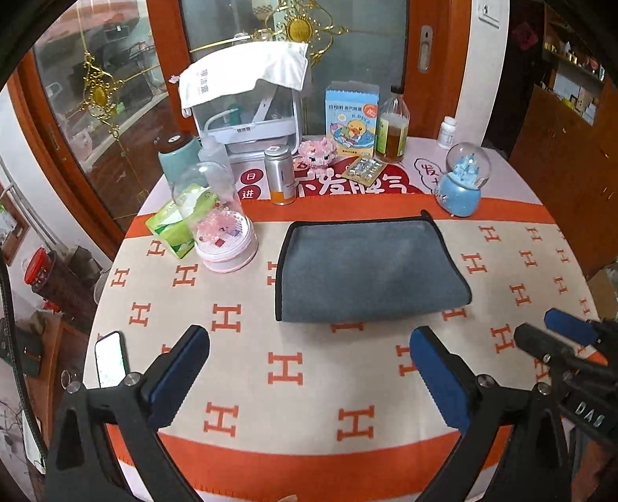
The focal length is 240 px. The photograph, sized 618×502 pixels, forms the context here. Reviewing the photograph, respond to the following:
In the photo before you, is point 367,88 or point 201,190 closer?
point 201,190

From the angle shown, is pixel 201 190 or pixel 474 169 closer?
pixel 201 190

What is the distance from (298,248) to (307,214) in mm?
90

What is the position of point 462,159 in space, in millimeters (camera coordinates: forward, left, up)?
(387, -301, 183)

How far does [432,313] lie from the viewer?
328mm

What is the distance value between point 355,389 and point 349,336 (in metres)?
0.075

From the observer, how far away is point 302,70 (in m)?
0.408

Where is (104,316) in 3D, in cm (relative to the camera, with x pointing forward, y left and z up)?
(33.9, 40.1, -12.4)

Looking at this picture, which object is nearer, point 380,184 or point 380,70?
point 380,184

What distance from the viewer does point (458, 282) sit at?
1.076 ft

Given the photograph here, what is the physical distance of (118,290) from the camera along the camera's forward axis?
37.4cm

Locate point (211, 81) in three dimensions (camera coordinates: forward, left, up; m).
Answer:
(0.401, 0.208, 0.369)

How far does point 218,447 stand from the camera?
0.223m

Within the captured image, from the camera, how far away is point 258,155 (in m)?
0.596

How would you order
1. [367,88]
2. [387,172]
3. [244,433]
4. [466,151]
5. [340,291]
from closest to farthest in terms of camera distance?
[244,433] < [340,291] < [466,151] < [367,88] < [387,172]

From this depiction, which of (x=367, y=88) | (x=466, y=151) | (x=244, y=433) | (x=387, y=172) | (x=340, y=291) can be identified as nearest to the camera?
(x=244, y=433)

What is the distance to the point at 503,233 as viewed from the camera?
418 mm

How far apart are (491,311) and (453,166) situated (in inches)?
11.09

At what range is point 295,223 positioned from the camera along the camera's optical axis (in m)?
0.425

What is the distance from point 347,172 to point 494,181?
1.472ft

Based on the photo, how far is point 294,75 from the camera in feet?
1.336

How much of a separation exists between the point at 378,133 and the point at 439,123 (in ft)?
0.988

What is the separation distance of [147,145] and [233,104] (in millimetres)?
927
